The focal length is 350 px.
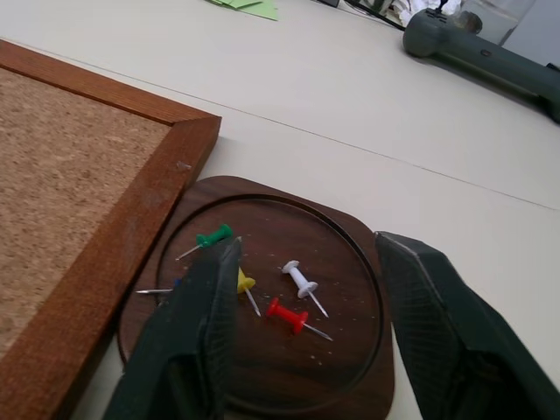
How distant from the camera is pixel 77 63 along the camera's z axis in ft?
0.627

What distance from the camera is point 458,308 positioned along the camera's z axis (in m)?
0.064

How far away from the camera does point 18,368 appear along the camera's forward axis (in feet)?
0.271

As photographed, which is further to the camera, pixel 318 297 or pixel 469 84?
pixel 469 84

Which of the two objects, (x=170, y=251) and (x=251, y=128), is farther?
(x=251, y=128)

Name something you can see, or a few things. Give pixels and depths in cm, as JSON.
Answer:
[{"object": "tray", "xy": [345, 349], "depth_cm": 11.9}]

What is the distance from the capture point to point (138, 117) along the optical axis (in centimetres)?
15.9

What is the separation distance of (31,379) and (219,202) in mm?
83

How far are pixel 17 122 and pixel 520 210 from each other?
0.289 m

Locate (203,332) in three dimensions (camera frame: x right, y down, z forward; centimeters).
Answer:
(-1.3, 2.2, 6.2)

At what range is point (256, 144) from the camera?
19.2 cm

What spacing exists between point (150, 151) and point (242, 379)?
3.82 inches

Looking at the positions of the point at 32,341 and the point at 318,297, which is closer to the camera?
the point at 32,341

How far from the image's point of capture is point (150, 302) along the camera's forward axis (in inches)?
4.17

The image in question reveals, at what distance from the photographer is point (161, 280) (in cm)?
11.2

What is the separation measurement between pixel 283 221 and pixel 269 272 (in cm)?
2.6

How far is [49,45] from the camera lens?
19.5 centimetres

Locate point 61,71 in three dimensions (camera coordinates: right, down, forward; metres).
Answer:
(-0.102, -0.066, 0.163)
